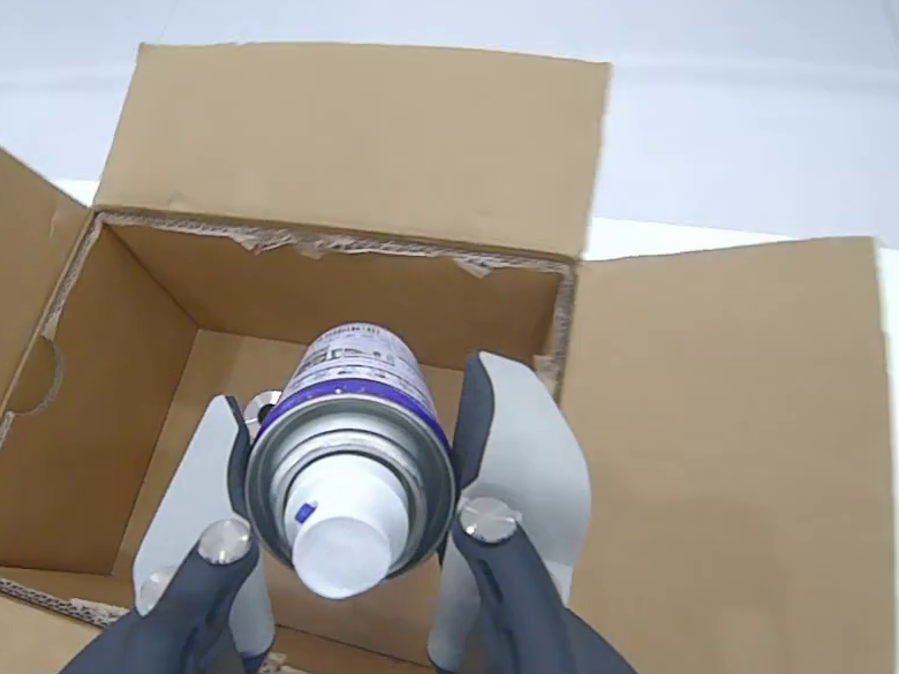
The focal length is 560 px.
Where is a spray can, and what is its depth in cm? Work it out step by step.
Position in the image: (350, 478)
Opposite edges: (247, 498), (439, 426)
Apparent span = √((439 − 247)² + (498 − 426)²) = 205 px
Physical span ≈ 3.8 cm
Depth = focal length × physical span / apparent span = 560 × 3.8 / 205 = 10.4 cm
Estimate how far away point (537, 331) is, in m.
0.351
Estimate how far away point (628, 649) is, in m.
0.212
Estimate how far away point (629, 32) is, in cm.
136.6
